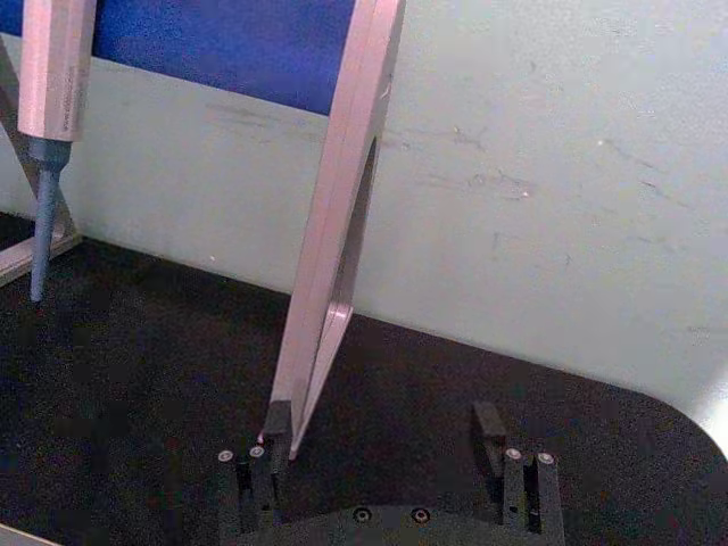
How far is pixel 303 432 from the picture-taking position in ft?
1.006

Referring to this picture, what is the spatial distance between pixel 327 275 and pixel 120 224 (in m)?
0.299

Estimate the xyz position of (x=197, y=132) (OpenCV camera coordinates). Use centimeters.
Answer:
(-14.1, -12.2, 38.5)

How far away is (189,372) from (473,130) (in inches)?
11.20

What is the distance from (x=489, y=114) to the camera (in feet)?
1.108

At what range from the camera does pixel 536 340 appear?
428 millimetres

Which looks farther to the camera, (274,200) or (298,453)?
(274,200)

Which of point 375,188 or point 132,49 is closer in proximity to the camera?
point 132,49

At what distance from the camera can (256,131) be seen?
37.6 cm

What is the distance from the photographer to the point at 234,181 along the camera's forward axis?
40.2cm

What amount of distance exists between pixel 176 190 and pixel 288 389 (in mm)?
241

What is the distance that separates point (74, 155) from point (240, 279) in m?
0.191

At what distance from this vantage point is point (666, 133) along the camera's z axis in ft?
1.066

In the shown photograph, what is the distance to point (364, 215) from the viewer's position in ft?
1.080

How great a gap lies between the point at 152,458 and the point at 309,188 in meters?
0.238

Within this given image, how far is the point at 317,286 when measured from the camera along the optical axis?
251mm

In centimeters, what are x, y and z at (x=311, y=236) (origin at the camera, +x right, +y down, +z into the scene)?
(-2.7, -2.0, 24.4)

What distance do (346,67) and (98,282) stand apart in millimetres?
311

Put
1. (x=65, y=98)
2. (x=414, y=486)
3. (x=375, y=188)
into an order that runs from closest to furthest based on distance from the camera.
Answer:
(x=65, y=98) → (x=414, y=486) → (x=375, y=188)

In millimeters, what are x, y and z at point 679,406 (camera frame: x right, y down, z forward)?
(315, 132, 439)

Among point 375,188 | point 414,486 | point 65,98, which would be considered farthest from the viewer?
point 375,188

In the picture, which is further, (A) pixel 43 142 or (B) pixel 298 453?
(B) pixel 298 453

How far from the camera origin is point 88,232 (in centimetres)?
45.2
